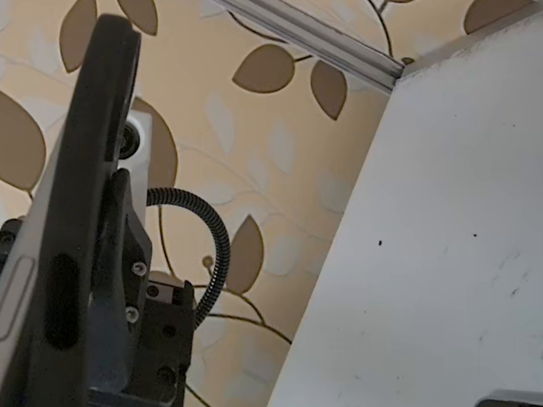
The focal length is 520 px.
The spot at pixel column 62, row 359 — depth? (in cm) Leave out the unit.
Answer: 8.4
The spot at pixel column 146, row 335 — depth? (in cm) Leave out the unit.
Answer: 23.1
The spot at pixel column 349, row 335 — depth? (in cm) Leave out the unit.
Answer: 64.9
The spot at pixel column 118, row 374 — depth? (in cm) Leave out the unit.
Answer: 18.9
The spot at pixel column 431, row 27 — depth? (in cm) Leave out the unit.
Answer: 77.7
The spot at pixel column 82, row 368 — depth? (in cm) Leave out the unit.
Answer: 8.6
